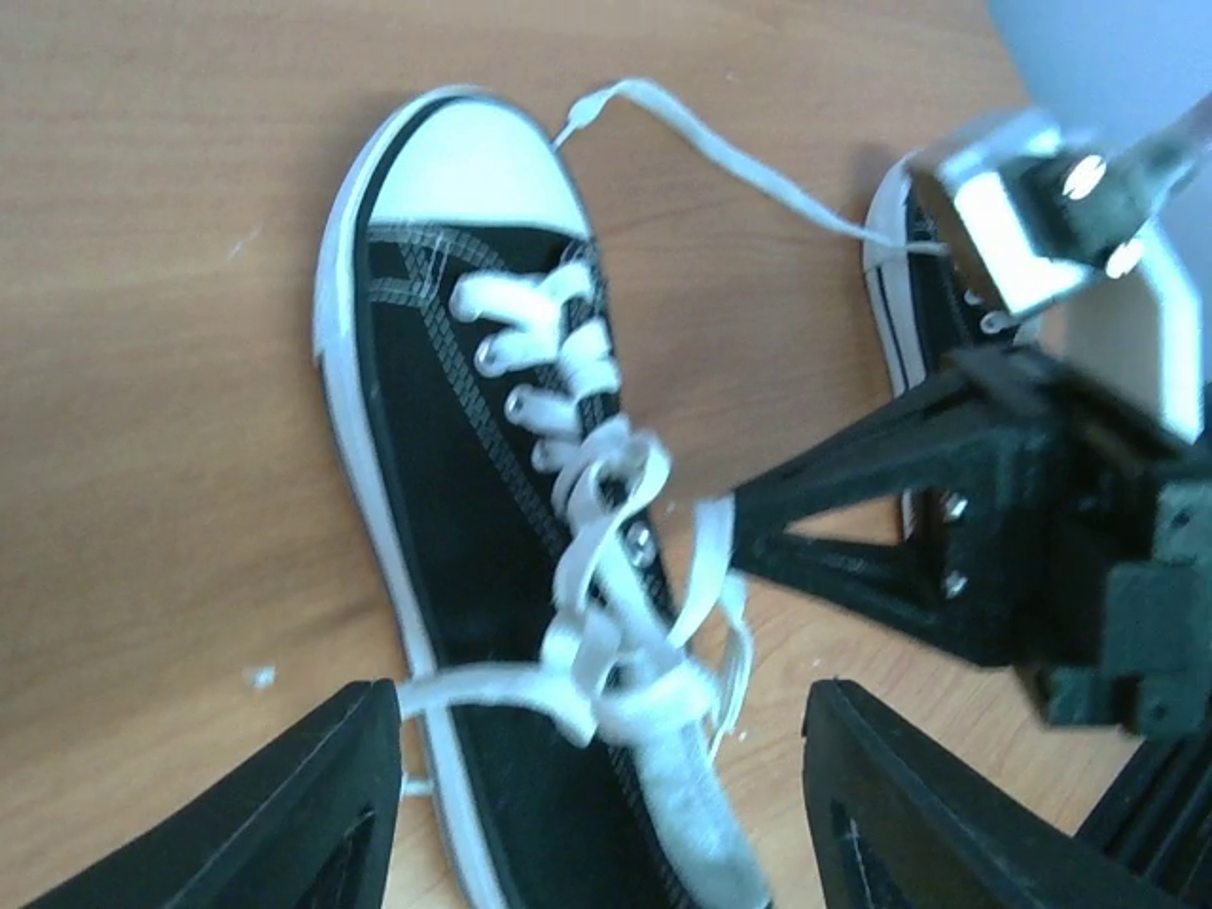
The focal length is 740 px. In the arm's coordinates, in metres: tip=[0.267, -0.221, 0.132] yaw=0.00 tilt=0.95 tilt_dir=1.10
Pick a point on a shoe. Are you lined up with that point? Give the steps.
Shoe: at (502, 474)
Spot straight below the gripper: (354, 736)
Error right in the image ~ 0.025 m
Error up in the image ~ 0.069 m
Image right, in the arm's axes = (cos(yaw), sin(yaw)) = (cos(0.00), sin(0.00)) = (1.000, 0.000)
Image up, in the arm's axes = (-sin(yaw), cos(yaw)) = (0.000, 1.000)
Move = error right * image right + error up * image up = 0.025 * (1.000, 0.000) + 0.069 * (0.000, 1.000) = (0.025, 0.069) m
Goal = tip + move = (0.267, -0.221) + (0.025, 0.069) = (0.292, -0.152) m
Distance to move = sqrt(0.025**2 + 0.069**2) = 0.073 m
Lined up (within 0.02 m)? 0.073 >= 0.02, so no
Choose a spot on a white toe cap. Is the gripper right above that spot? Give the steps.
White toe cap: at (481, 165)
Spot straight below the gripper: (354, 736)
Error right in the image ~ 0.006 m
Error up in the image ~ 0.158 m
Image right, in the arm's axes = (cos(yaw), sin(yaw)) = (cos(0.00), sin(0.00)) = (1.000, 0.000)
Image up, in the arm's axes = (-sin(yaw), cos(yaw)) = (0.000, 1.000)
Move = error right * image right + error up * image up = 0.006 * (1.000, 0.000) + 0.158 * (0.000, 1.000) = (0.006, 0.158) m
Goal = tip + move = (0.267, -0.221) + (0.006, 0.158) = (0.273, -0.063) m
Distance to move = sqrt(0.006**2 + 0.158**2) = 0.158 m
Lined up (within 0.02 m)? 0.158 >= 0.02, so no
